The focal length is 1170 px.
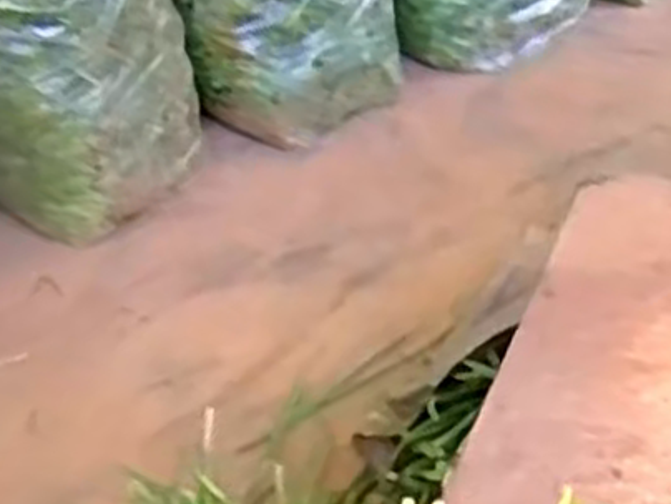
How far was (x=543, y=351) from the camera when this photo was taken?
2.100ft

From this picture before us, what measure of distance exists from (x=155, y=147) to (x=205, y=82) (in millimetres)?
161

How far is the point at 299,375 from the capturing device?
48.23 inches

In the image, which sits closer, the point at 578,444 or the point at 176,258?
the point at 578,444

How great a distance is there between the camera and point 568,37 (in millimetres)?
1793

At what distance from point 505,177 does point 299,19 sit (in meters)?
0.344

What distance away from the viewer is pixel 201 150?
158.0cm

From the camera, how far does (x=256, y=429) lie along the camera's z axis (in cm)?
115.7

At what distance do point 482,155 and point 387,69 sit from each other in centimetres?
20.9

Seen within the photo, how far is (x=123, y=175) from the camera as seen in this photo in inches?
56.29

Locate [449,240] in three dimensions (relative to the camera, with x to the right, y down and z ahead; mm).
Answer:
(133, -14, 1369)

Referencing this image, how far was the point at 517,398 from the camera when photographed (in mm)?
612

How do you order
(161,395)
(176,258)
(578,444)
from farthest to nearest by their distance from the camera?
(176,258) → (161,395) → (578,444)

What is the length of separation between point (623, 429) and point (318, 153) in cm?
101.9

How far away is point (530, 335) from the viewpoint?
2.141ft

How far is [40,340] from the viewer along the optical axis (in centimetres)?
133.2

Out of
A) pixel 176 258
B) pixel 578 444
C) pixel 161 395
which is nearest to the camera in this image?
pixel 578 444

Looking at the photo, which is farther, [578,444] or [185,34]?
[185,34]

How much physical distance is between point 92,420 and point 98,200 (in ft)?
1.025

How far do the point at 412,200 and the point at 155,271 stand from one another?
0.325 meters

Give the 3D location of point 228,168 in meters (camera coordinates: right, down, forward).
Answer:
(-0.143, -0.111, 1.560)

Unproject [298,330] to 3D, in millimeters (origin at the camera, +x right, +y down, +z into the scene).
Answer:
(-41, 84, 1282)
